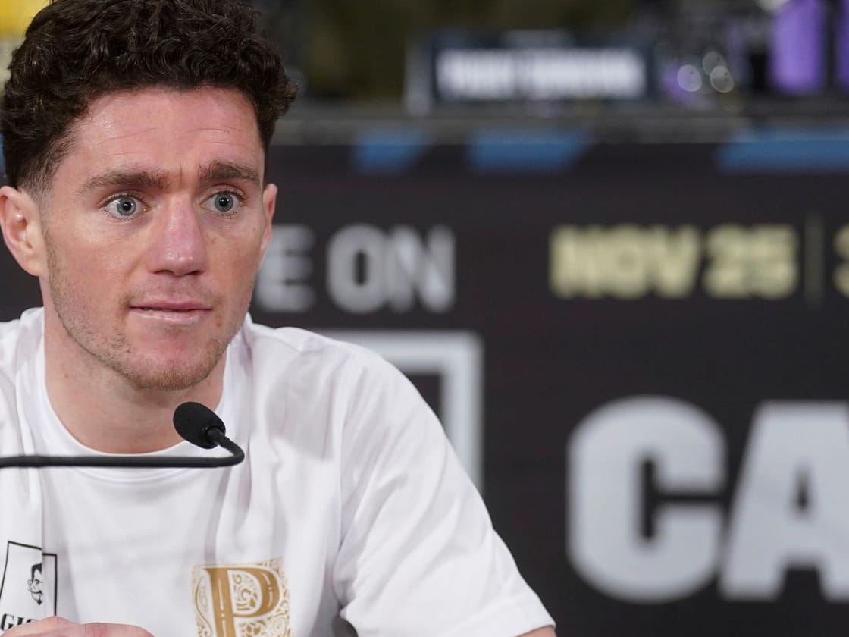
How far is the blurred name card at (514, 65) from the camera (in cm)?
560.2
